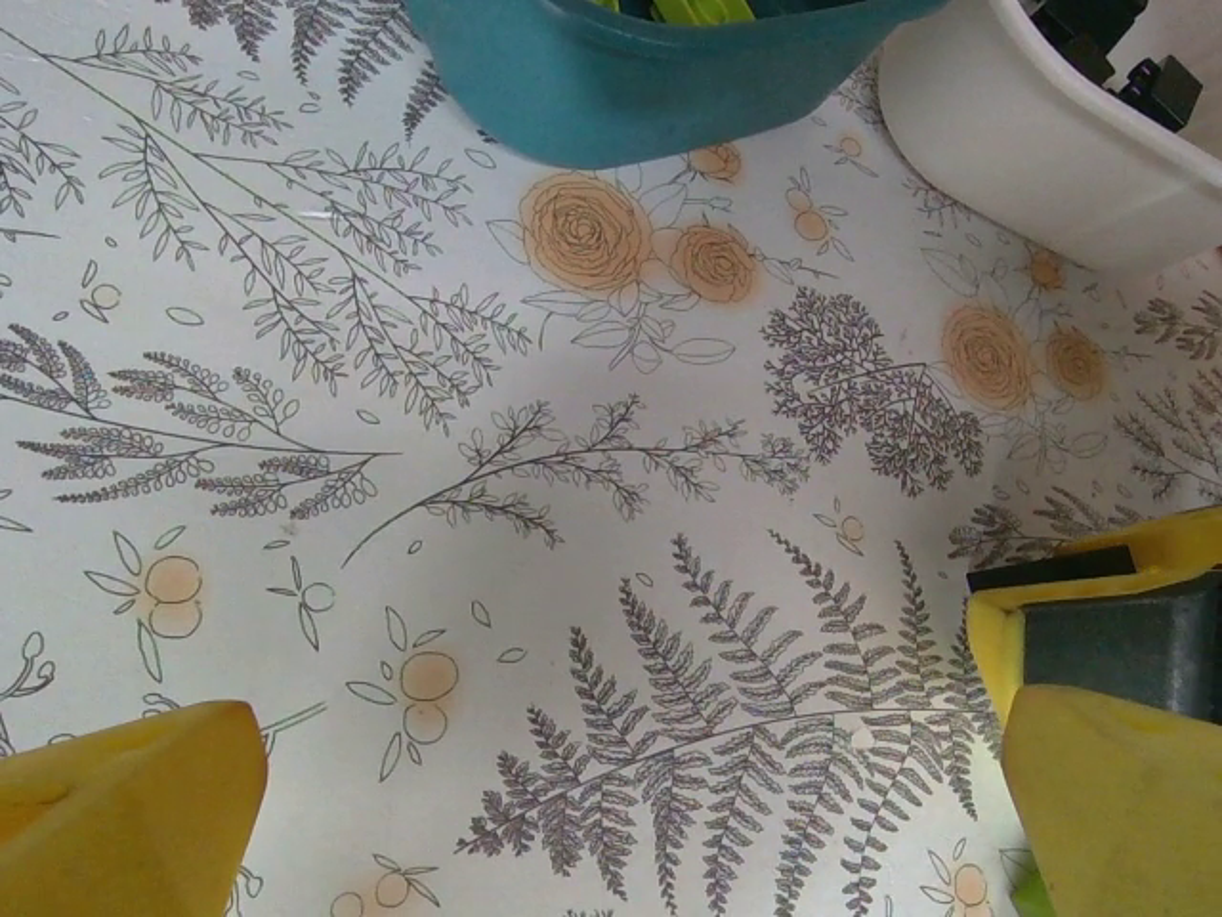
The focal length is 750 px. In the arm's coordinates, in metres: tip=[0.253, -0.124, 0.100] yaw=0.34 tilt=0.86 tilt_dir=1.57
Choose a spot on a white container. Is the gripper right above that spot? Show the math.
White container: pixel (1030, 136)
Going straight down, the gripper lands at: (495, 728)
Offset right in the image ≈ 0.156 m
Offset up in the image ≈ 0.176 m
Image right, in the arm's axes = (cos(yaw), sin(yaw)) = (cos(0.34), sin(0.34)) = (0.943, 0.333)
Image up, in the arm's axes = (-sin(yaw), cos(yaw)) = (-0.333, 0.943)
Move = offset right · image right + offset up · image up = 0.156 · (0.943, 0.333) + 0.176 · (-0.333, 0.943) = (0.088, 0.218) m
Target = tip + move = (0.253, -0.124) + (0.088, 0.218) = (0.341, 0.094) m
Distance to move = √(0.088² + 0.218²) = 0.235 m
Lined up (within 0.02 m)? 0.235 ≥ 0.02, so no
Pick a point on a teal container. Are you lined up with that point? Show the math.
Teal container: pixel (631, 77)
Going straight down, the gripper lands at: (495, 728)
Offset right in the image ≈ 0.014 m
Offset up in the image ≈ 0.140 m
Image right, in the arm's axes = (cos(yaw), sin(yaw)) = (cos(0.34), sin(0.34)) = (0.943, 0.333)
Image up, in the arm's axes = (-sin(yaw), cos(yaw)) = (-0.333, 0.943)
Move = offset right · image right + offset up · image up = 0.014 · (0.943, 0.333) + 0.140 · (-0.333, 0.943) = (-0.033, 0.137) m
Target = tip + move = (0.253, -0.124) + (-0.033, 0.137) = (0.220, 0.013) m
Distance to move = √((-0.033)² + 0.137²) = 0.141 m
Lined up (within 0.02 m)? 0.141 ≥ 0.02, so no
